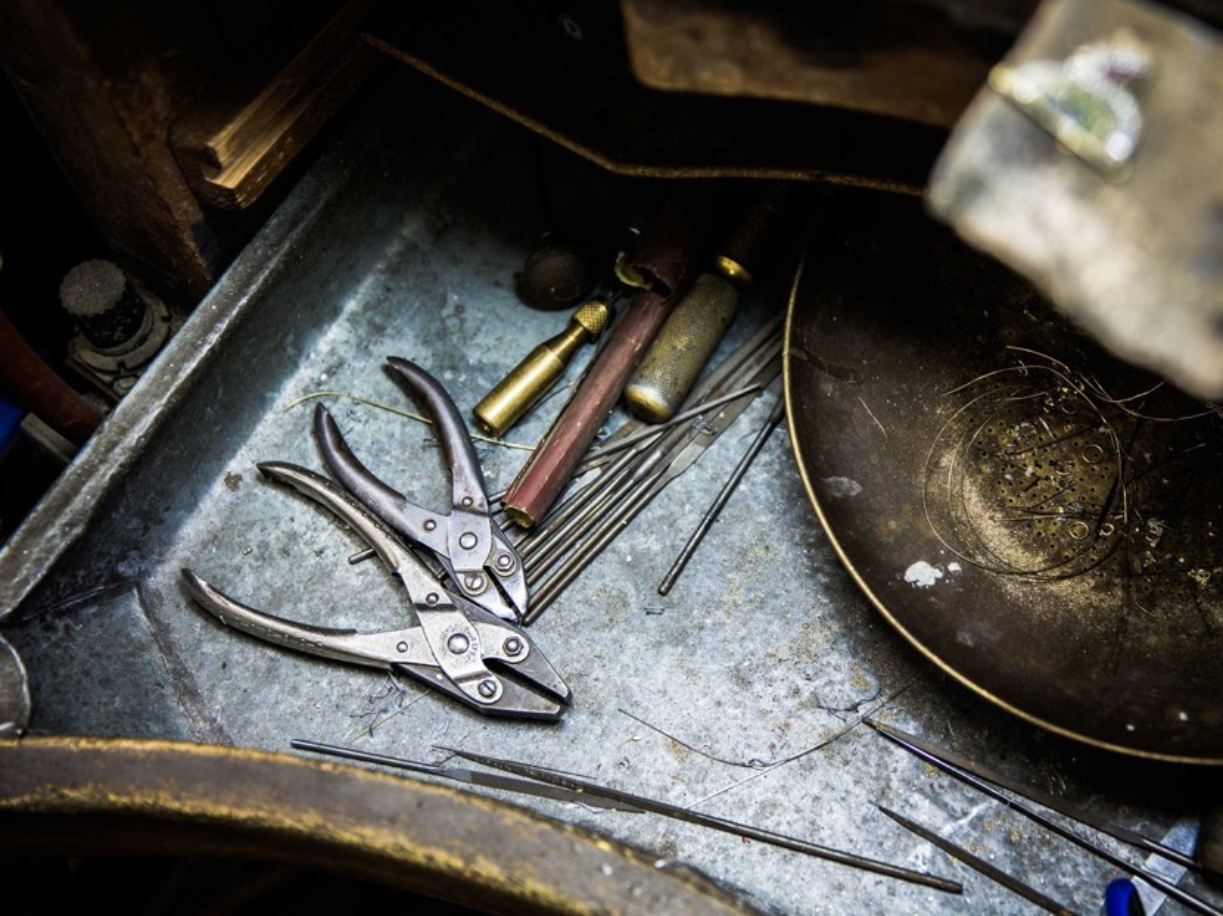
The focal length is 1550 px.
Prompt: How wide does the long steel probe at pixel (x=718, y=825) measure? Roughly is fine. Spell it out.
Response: three millimetres

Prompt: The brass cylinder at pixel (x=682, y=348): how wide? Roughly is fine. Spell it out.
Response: twenty-one millimetres

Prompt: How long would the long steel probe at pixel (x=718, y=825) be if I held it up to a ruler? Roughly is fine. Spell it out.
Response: one hundred seventy-nine millimetres

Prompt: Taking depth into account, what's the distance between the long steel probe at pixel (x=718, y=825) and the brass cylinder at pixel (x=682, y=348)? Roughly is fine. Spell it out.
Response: one hundred seventy-six millimetres

